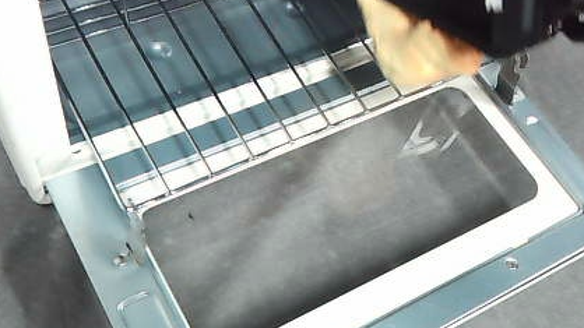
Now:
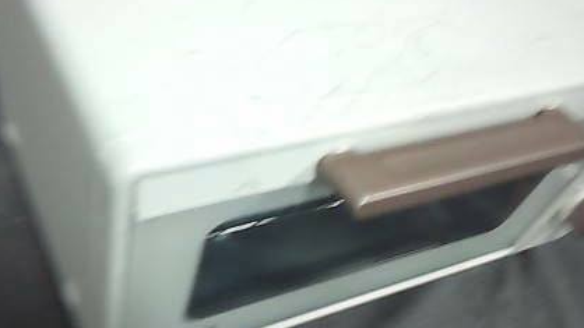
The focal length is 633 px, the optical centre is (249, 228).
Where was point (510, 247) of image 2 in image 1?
hidden
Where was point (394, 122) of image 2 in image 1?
out of view
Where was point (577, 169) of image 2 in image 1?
out of view
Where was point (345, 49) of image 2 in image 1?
out of view
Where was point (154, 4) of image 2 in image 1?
out of view
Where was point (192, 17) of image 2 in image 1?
out of view
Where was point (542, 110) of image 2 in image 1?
out of view
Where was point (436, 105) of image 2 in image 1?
out of view
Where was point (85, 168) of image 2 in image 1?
out of view
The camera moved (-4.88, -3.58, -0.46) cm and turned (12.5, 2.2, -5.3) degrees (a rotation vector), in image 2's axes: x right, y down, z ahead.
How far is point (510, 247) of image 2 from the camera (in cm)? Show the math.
Match in image 1: hidden, so can't triangulate
Estimated depth ~ 45.8 cm
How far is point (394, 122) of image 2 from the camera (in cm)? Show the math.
Match in image 1: out of view, so can't triangulate
Estimated depth ~ 24.5 cm
